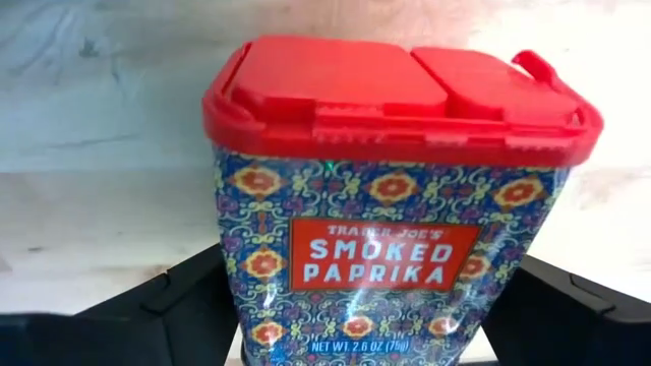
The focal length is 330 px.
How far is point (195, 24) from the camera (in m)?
0.081
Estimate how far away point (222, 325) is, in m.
0.082
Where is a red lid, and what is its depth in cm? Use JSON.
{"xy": [312, 98], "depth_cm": 5.0}
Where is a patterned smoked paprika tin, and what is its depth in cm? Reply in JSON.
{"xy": [399, 153], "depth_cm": 5.2}
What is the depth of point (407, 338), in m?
0.080
